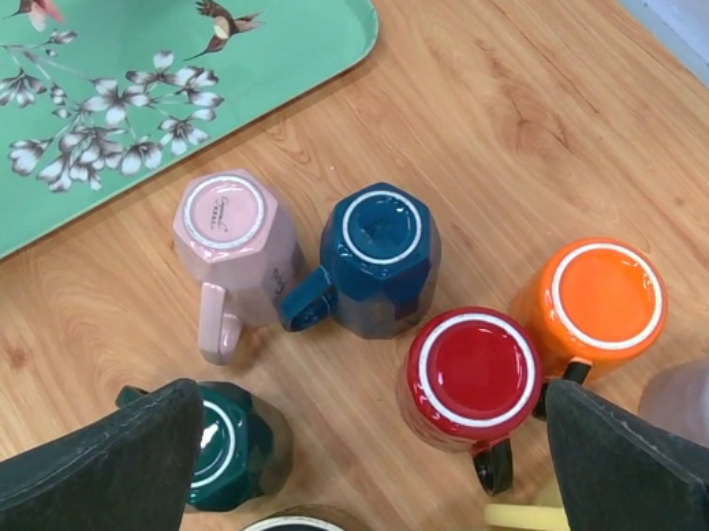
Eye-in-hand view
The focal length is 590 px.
Scanning upward from the bottom edge of the image, which of the pink mug @ 235,240 or the red mug @ 469,374 do you hit first?
the red mug
Hand placement for shoving the red mug @ 469,374 away from the gripper: right or left side of it, from the camera's view?
left
Should someone behind the camera, looking the same way, grab the pink mug @ 235,240 with their right or left hand if they want to reach across their body?
right
If the pink mug @ 235,240 slid a bit rightward in the camera's view, would the room between it and the gripper become larger or smaller?
smaller
